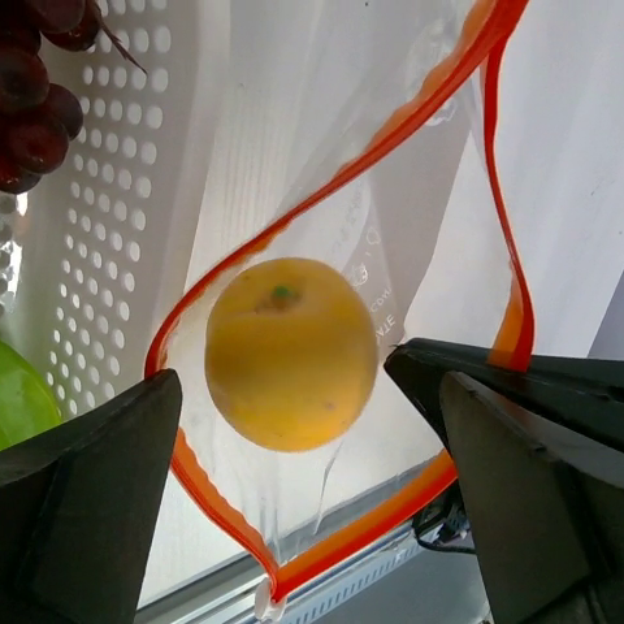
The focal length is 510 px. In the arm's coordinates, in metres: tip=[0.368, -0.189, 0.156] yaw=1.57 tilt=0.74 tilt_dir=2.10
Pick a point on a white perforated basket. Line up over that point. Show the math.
White perforated basket: at (111, 195)
Spot straight below the gripper: (314, 382)
Error right in the picture ≈ -0.020 m
Error up in the picture ≈ 0.036 m
Picture right, in the arm's axes = (cos(yaw), sin(yaw)) = (cos(1.57), sin(1.57)) = (0.001, 1.000)
Picture up, in the arm's axes = (-sin(yaw), cos(yaw)) = (-1.000, 0.001)
Move = error right × picture right + error up × picture up = -0.020 × (0.001, 1.000) + 0.036 × (-1.000, 0.001) = (-0.036, -0.020) m
New position = tip + move = (0.368, -0.189) + (-0.036, -0.020) = (0.332, -0.209) m
Distance to move = √((-0.036)² + (-0.020)²) = 0.041 m
Lined up before the move (within 0.02 m)? 0.041 ≥ 0.02, so no
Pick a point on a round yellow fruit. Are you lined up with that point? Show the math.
Round yellow fruit: at (291, 351)
Spot straight below the gripper: (314, 382)
Error right in the picture ≈ -0.004 m
Error up in the picture ≈ 0.010 m
Picture right, in the arm's axes = (cos(yaw), sin(yaw)) = (cos(1.57), sin(1.57)) = (0.001, 1.000)
Picture up, in the arm's axes = (-sin(yaw), cos(yaw)) = (-1.000, 0.001)
Move = error right × picture right + error up × picture up = -0.004 × (0.001, 1.000) + 0.010 × (-1.000, 0.001) = (-0.010, -0.004) m
New position = tip + move = (0.368, -0.189) + (-0.010, -0.004) = (0.358, -0.193) m
Distance to move = √((-0.010)² + (-0.004)²) = 0.011 m
Lined up (within 0.02 m)? 0.011 < 0.02, so yes
